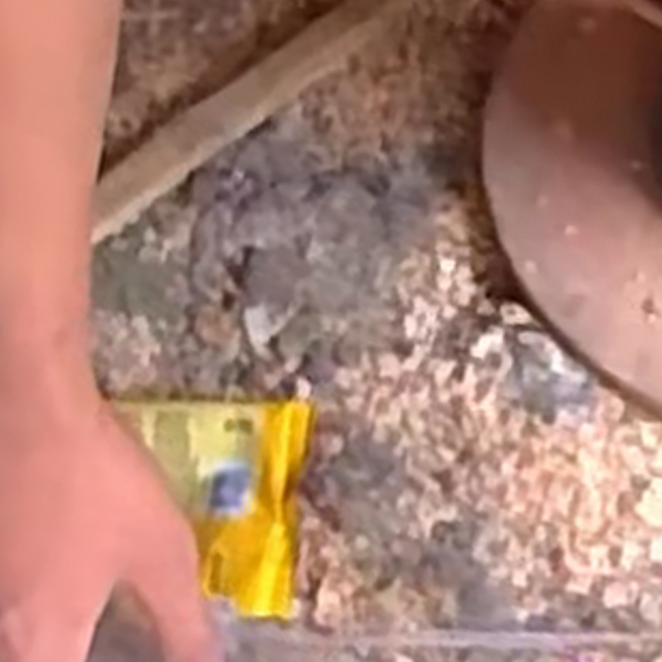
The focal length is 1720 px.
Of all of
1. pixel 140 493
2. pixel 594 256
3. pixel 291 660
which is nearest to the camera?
pixel 140 493

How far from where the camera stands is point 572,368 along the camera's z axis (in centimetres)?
68.2

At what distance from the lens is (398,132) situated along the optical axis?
0.760m

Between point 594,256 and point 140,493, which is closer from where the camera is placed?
point 140,493

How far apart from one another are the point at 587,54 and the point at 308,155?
13.1 cm

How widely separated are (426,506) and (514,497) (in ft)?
0.111

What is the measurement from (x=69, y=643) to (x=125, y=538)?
0.121 ft

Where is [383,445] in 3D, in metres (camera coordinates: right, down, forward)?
(0.021, 0.045, 0.675)

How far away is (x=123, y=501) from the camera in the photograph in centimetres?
52.0

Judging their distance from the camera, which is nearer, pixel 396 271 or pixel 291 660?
pixel 291 660

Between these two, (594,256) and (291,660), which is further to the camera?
(594,256)

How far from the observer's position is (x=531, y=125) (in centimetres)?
73.8

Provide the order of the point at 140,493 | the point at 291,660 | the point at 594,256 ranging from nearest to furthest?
1. the point at 140,493
2. the point at 291,660
3. the point at 594,256

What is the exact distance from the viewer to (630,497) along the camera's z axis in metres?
0.658

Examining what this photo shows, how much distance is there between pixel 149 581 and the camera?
53.6 cm

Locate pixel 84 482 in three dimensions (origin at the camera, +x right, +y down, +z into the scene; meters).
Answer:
(-0.072, 0.045, 0.509)

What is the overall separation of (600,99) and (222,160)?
0.550ft

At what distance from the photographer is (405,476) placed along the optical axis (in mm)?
668

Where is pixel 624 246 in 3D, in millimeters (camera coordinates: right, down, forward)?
(121, -35, 705)

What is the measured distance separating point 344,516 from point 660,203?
0.638ft

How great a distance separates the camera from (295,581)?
0.639 metres

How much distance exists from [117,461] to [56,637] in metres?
0.058

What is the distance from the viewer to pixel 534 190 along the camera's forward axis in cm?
71.8
